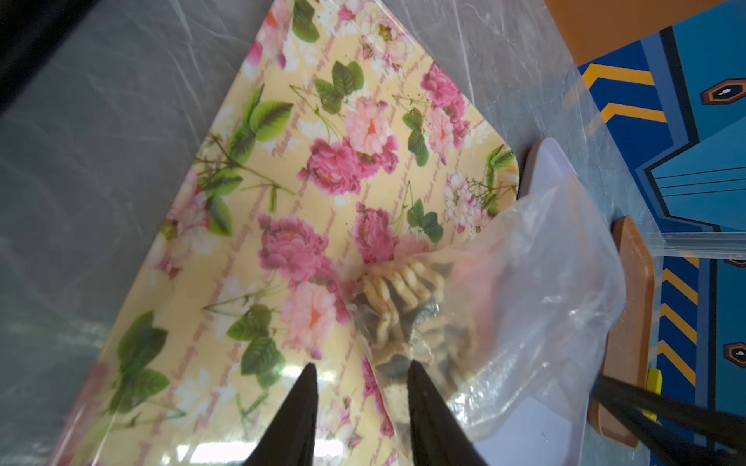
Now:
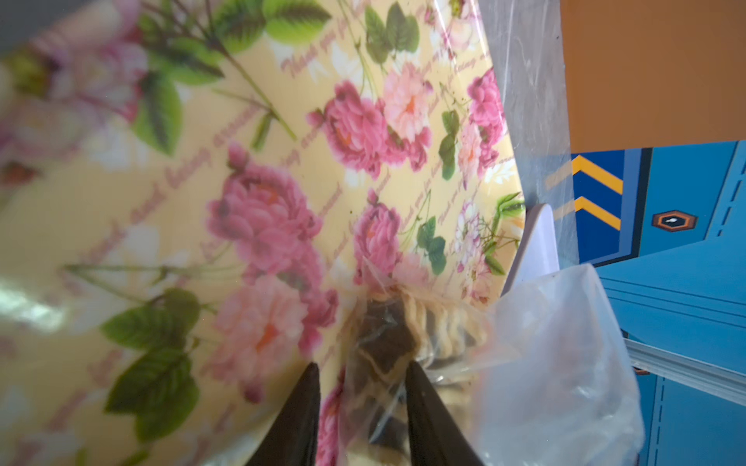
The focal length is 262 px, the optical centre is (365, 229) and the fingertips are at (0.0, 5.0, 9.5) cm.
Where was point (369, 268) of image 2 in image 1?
[373, 256]
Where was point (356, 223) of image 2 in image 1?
[353, 229]
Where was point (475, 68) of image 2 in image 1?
[420, 68]
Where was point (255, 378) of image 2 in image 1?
[314, 344]
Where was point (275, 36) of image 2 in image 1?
[262, 139]
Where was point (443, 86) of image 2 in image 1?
[396, 96]
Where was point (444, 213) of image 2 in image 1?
[428, 192]
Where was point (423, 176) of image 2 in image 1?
[399, 173]
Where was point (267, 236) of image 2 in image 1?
[295, 260]
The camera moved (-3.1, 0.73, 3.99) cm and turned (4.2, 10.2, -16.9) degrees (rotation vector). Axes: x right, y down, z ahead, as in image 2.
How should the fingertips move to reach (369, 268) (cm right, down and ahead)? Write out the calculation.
In image 1: (373, 256)
Lens distortion: small
With the camera's turn undone = (373, 256) rotated by (-4.2, -10.2, 16.9) degrees = (315, 270)
Disparity in x = 315 - 369 = -54 px
Pixels from centre = 315 - 365 = -50 px
Depth = (focal length * move right - pixels from centre * move ahead) / disparity = (262 * (-3.1) - (-50) * 3.99) / (-54) = (-812.2 - (-199.5)) / (-54) = -612.7 / (-54) = 11.3 cm
Right of the camera = (x - centre x) * depth / focal length = (369 - 365) * 11.3 / 262 = 0.2 cm
Down from the camera = (y - centre y) * depth / focal length = (268 - 229) * 11.3 / 262 = 1.7 cm
Offset = (right, down, depth) - fingertips = (0.2, 1.7, 11.3) - (0.0, 5.0, 9.5) = (0.2, -3.3, 1.8) cm
Between the fingers? no
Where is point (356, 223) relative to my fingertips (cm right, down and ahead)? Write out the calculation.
In image 1: (353, 229)
Lens distortion: small
With the camera's turn undone = (353, 229) rotated by (-4.2, -10.2, 16.9) degrees = (304, 238)
Disparity in x = 304 - 356 = -52 px
Pixels from centre = 304 - 365 = -61 px
Depth = (focal length * move right - pixels from centre * move ahead) / disparity = (262 * (-3.1) - (-61) * 3.99) / (-52) = (-812.2 - (-243.39)) / (-52) = -568.81 / (-52) = 10.9 cm
Right of the camera = (x - centre x) * depth / focal length = (356 - 365) * 10.9 / 262 = -0.4 cm
Down from the camera = (y - centre y) * depth / focal length = (223 - 229) * 10.9 / 262 = -0.2 cm
Offset = (right, down, depth) - fingertips = (-0.4, -0.2, 10.9) - (0.0, 5.0, 9.5) = (-0.4, -5.2, 1.4) cm
Between the fingers? no
